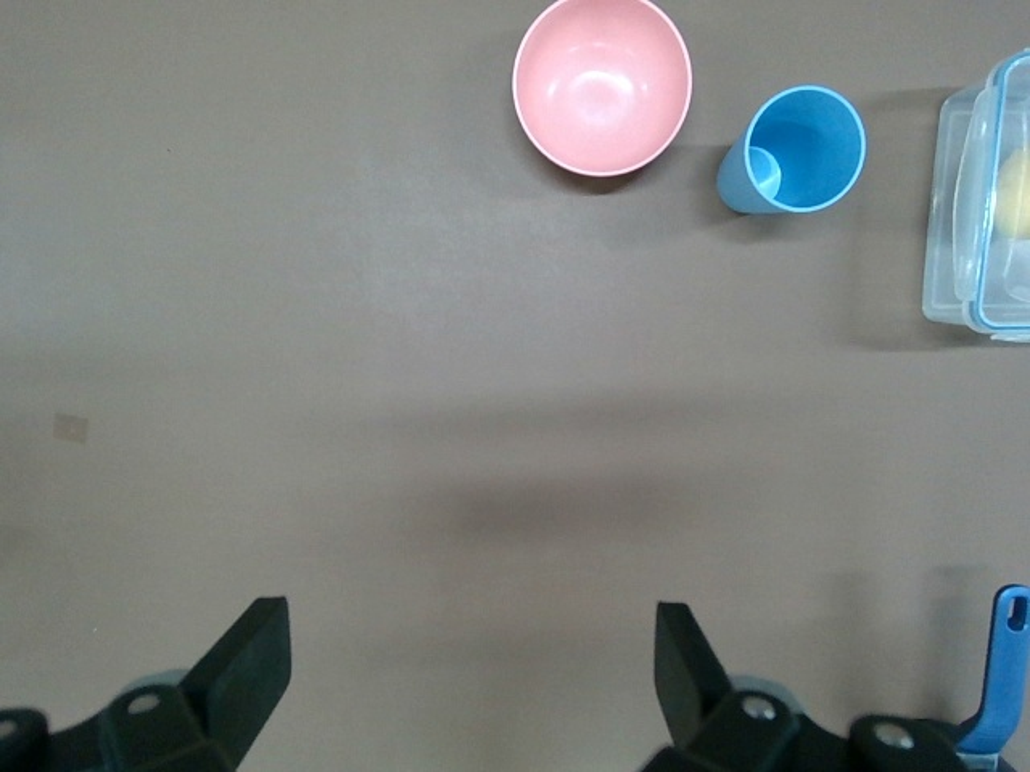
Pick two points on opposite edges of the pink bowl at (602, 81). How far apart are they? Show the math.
Actual span: about 13.5 cm
Opposite edges: (514, 88), (691, 88)
Span in pixels = 691 - 514 = 177 px
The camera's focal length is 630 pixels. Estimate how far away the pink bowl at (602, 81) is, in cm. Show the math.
Distance = focal length * actual span / span in pixels = 630 * 13.5 / 177 = 48.1 cm
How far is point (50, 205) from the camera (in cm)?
53.0
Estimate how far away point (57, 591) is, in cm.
57.5
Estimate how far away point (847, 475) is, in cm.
56.0
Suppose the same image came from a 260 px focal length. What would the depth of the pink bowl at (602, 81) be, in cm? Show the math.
Distance = focal length * actual span / span in pixels = 260 * 13.5 / 177 = 19.8 cm
